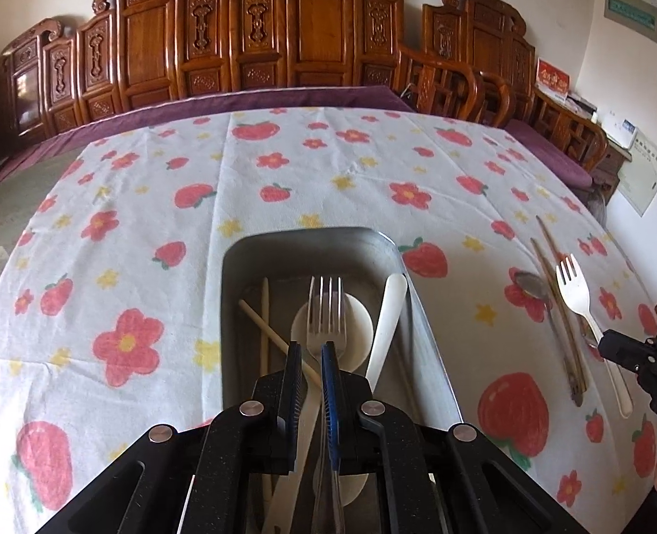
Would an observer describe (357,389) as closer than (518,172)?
Yes

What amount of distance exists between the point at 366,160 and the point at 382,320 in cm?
28.2

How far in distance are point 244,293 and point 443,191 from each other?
11.49 inches

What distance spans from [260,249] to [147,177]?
0.27 meters

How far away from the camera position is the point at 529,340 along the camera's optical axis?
8.88 inches

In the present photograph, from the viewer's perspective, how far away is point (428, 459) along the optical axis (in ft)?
0.21

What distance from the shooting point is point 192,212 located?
299mm

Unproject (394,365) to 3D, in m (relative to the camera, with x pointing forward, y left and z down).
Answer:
(0.205, -0.049, 0.072)

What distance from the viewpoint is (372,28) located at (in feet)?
2.98

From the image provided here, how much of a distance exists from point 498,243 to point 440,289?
124mm

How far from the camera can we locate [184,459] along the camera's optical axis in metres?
0.06

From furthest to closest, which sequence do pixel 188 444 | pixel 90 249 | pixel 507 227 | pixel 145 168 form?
pixel 145 168, pixel 507 227, pixel 90 249, pixel 188 444

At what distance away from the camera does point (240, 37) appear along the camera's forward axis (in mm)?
851

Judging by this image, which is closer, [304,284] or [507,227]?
[304,284]

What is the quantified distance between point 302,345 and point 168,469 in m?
0.14

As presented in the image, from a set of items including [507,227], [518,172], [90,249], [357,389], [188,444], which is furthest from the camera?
[518,172]

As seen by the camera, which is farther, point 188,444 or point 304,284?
point 304,284

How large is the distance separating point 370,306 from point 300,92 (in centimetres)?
97.8

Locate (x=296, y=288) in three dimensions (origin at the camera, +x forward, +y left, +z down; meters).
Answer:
(0.236, 0.026, 0.017)

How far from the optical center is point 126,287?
0.23 m

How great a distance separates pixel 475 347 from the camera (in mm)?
220

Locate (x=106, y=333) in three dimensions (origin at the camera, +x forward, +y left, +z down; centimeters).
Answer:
(19.4, 18.7, 5.5)

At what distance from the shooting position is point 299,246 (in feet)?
0.72
